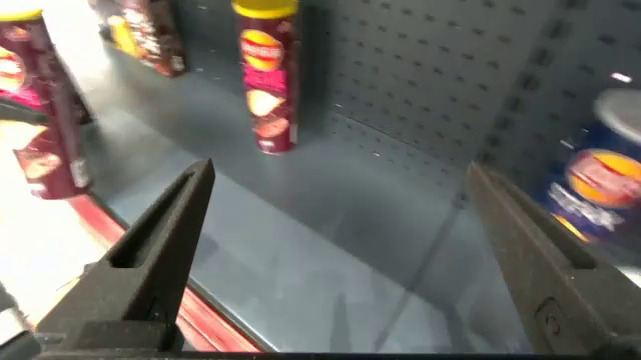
pixel (x=591, y=313) camera range: 6.6 centimeters
depth to pixel (x=461, y=191): 43.0 centimeters
pixel (x=584, y=141) range from camera: 29.5 centimeters
pixel (x=256, y=52) depth: 37.9 centimeters
